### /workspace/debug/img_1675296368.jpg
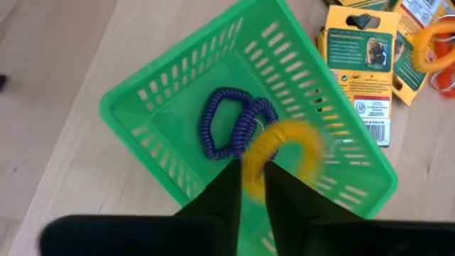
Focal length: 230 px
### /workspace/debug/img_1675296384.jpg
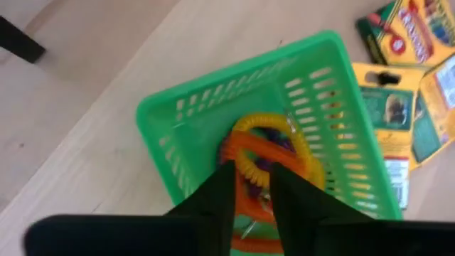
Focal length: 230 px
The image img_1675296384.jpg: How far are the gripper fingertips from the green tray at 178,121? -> About 7.3 centimeters
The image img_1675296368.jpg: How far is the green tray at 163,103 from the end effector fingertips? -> About 9.3 centimeters
